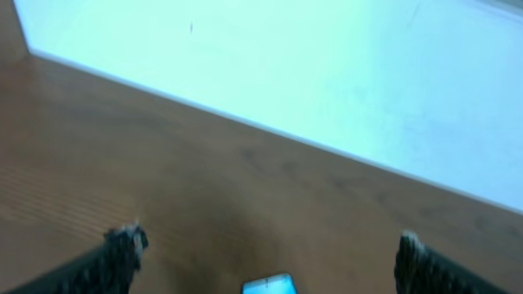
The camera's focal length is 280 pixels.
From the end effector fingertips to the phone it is 0.319 meters.
